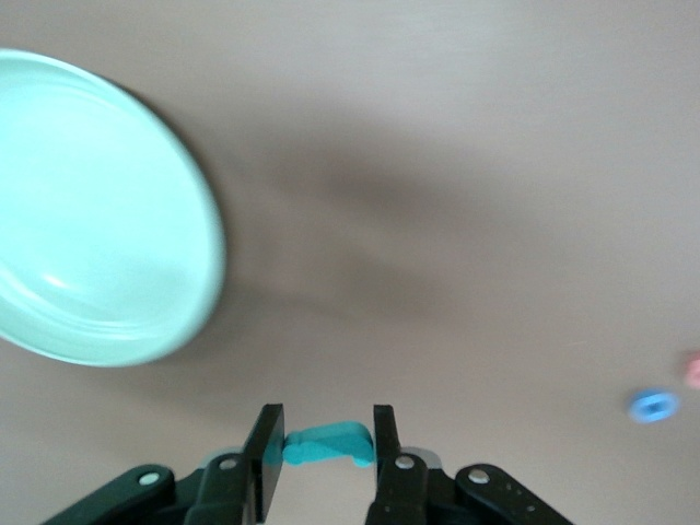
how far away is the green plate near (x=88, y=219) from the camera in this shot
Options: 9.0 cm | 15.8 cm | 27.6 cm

27.6 cm

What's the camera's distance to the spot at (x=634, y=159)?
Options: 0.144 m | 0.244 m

0.244 m

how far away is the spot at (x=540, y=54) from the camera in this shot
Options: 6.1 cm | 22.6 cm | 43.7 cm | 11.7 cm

22.6 cm

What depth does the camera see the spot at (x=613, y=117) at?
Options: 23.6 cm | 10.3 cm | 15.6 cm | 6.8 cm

23.6 cm

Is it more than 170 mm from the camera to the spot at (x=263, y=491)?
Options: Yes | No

No

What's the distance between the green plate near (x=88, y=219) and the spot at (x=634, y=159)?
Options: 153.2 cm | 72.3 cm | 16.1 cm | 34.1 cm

34.1 cm

